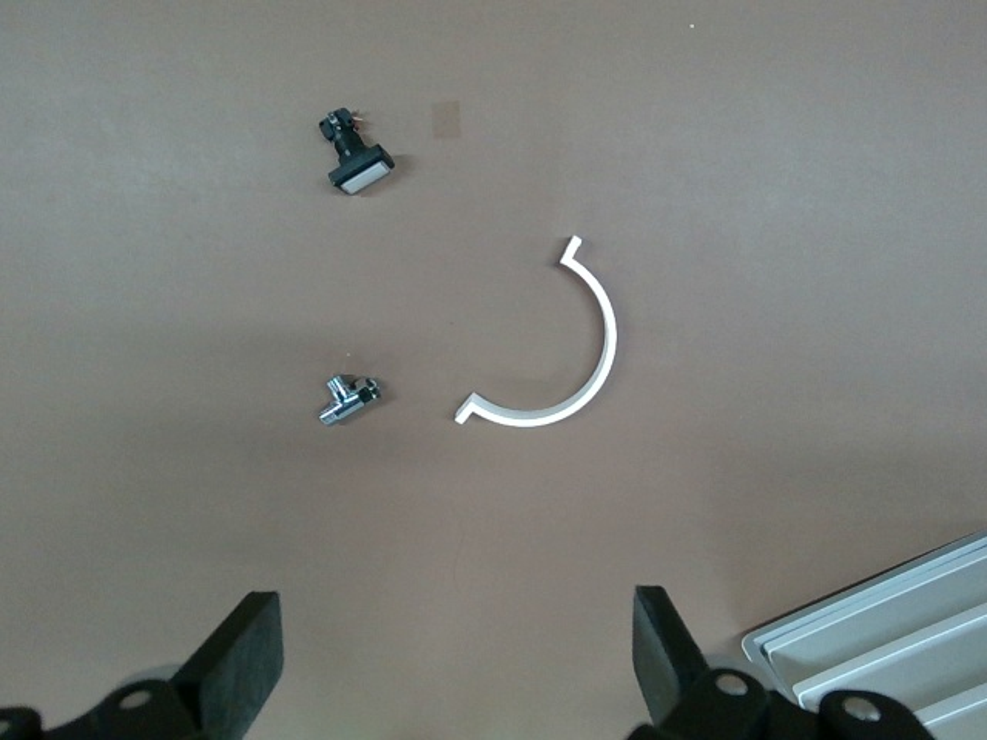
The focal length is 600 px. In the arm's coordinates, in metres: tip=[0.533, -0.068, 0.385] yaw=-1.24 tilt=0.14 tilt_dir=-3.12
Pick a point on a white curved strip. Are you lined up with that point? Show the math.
White curved strip: at (478, 404)
Going straight down, the gripper lands at: (504, 352)
Error right in the picture ≈ -0.024 m
Error up in the picture ≈ -0.046 m
Picture right, in the arm's axes = (cos(yaw), sin(yaw)) = (cos(-1.24), sin(-1.24)) = (0.325, -0.946)
Picture up, in the arm's axes = (-sin(yaw), cos(yaw)) = (0.946, 0.325)
Move = error right * picture right + error up * picture up = -0.024 * (0.325, -0.946) + (-0.046) * (0.946, 0.325) = (-0.051, 0.008) m
Target = tip + move = (0.533, -0.068) + (-0.051, 0.008) = (0.482, -0.060) m
Distance to move = sqrt((-0.051)^2 + 0.008^2) = 0.052 m
Lined up (within 0.02 m)? 0.052 >= 0.02, so no
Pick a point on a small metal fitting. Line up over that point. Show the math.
Small metal fitting: at (350, 393)
Going straight down, the gripper lands at: (504, 352)
Error right in the picture ≈ -0.139 m
Error up in the picture ≈ -0.034 m
Picture right, in the arm's axes = (cos(yaw), sin(yaw)) = (cos(-1.24), sin(-1.24)) = (0.325, -0.946)
Picture up, in the arm's axes = (-sin(yaw), cos(yaw)) = (0.946, 0.325)
Move = error right * picture right + error up * picture up = -0.139 * (0.325, -0.946) + (-0.034) * (0.946, 0.325) = (-0.077, 0.120) m
Target = tip + move = (0.533, -0.068) + (-0.077, 0.120) = (0.456, 0.052) m
Distance to move = sqrt((-0.077)^2 + 0.120^2) = 0.143 m
Lined up before the move (within 0.02 m)? 0.143 >= 0.02, so no
